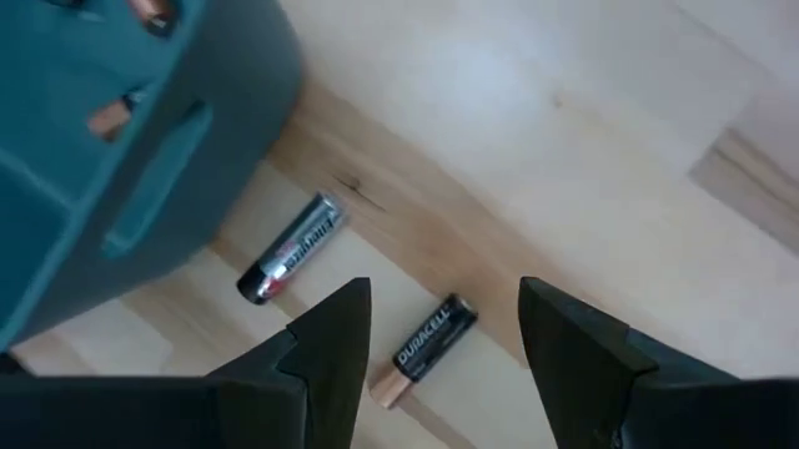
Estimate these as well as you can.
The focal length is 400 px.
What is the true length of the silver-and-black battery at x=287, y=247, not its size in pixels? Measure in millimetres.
I make the silver-and-black battery at x=287, y=247 about 52 millimetres.

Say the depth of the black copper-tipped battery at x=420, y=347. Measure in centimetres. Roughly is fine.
15 centimetres or so.

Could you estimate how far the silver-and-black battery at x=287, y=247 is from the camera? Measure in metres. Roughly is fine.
0.16 metres, roughly.

